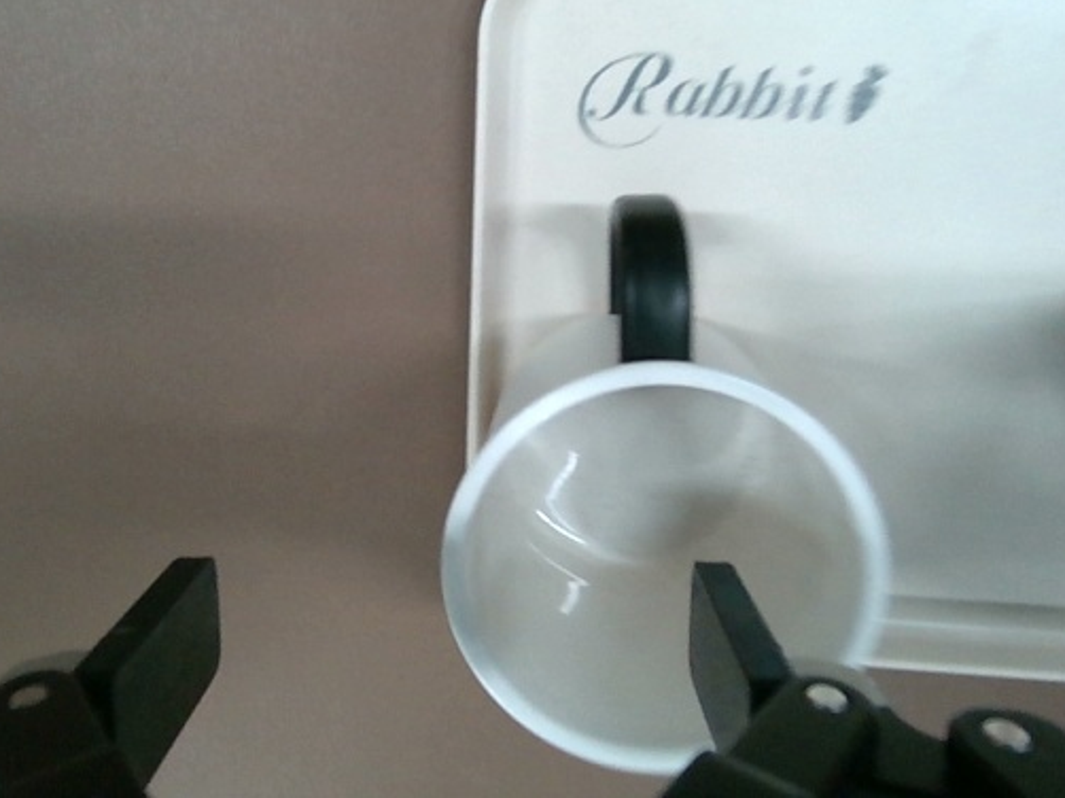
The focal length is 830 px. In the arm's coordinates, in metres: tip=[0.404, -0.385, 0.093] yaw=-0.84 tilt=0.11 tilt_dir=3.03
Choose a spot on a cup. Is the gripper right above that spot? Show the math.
Cup: at (637, 459)
Spot straight below the gripper: (463, 572)
Error right in the picture ~ 0.044 m
Error up in the picture ~ -0.005 m (as if seen from straight overhead; perspective puts the point's pixel above the landing spot)
Picture right, in the arm's axes = (cos(yaw), sin(yaw)) = (cos(-0.84), sin(-0.84)) = (0.667, -0.745)
Picture up, in the arm's axes = (-sin(yaw), cos(yaw)) = (0.745, 0.667)
Move = error right * picture right + error up * picture up = 0.044 * (0.667, -0.745) + (-0.005) * (0.745, 0.667) = (0.026, -0.036) m
Goal = tip + move = (0.404, -0.385) + (0.026, -0.036) = (0.430, -0.421) m
Distance to move = sqrt(0.026**2 + (-0.036)**2) = 0.044 m
Lined up (within 0.02 m)? 0.044 >= 0.02, so no
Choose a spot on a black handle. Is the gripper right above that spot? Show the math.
Black handle: at (652, 279)
Spot straight below the gripper: (463, 572)
Error right in the picture ~ 0.041 m
Error up in the picture ~ 0.062 m
Picture right, in the arm's axes = (cos(yaw), sin(yaw)) = (cos(-0.84), sin(-0.84)) = (0.667, -0.745)
Picture up, in the arm's axes = (-sin(yaw), cos(yaw)) = (0.745, 0.667)
Move = error right * picture right + error up * picture up = 0.041 * (0.667, -0.745) + 0.062 * (0.745, 0.667) = (0.074, 0.011) m
Goal = tip + move = (0.404, -0.385) + (0.074, 0.011) = (0.478, -0.374) m
Distance to move = sqrt(0.074**2 + 0.011**2) = 0.075 m
Lined up (within 0.02 m)? 0.075 >= 0.02, so no
